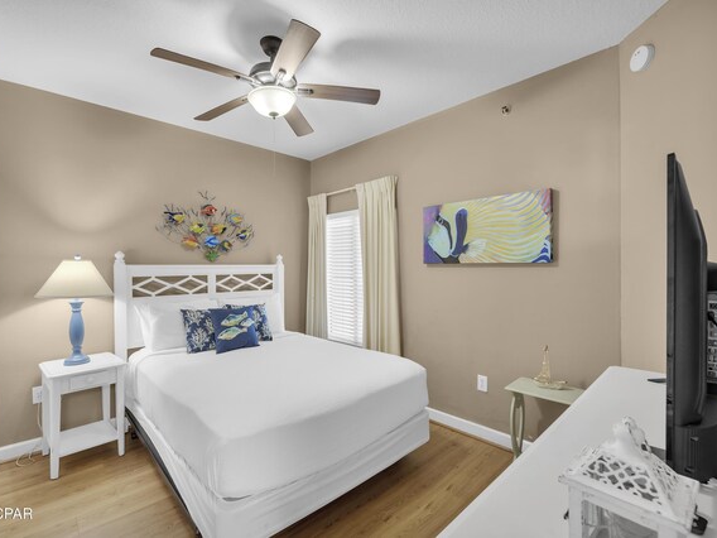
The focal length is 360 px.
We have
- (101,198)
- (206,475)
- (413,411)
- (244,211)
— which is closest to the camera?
(206,475)

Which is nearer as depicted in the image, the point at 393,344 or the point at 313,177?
the point at 393,344

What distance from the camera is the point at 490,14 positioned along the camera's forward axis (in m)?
1.99

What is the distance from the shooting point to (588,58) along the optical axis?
7.89 ft

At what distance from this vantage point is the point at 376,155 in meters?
3.77

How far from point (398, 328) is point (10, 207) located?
3.26 meters

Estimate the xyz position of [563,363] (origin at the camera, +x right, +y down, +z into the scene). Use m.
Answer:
(1.42, 0.65, 2.56)

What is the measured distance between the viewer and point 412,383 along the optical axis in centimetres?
242

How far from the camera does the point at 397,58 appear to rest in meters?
2.39

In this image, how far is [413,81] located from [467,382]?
7.98ft

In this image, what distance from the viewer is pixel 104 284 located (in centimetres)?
265

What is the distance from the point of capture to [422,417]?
2541 mm

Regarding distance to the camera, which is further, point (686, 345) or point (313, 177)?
point (313, 177)

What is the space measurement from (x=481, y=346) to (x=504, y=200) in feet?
3.86

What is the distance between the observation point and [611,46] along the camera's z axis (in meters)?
2.30

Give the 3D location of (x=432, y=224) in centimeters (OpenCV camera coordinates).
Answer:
(65, -40, 323)

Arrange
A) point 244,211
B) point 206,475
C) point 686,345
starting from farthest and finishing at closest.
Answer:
point 244,211, point 206,475, point 686,345

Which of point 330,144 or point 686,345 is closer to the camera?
point 686,345

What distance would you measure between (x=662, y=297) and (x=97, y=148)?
13.5 feet

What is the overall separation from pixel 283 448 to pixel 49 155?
9.53 feet

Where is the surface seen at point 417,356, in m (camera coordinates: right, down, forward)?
(0.55, 0.83, 3.42)

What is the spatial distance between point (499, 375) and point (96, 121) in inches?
154

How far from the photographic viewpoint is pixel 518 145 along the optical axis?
9.03ft
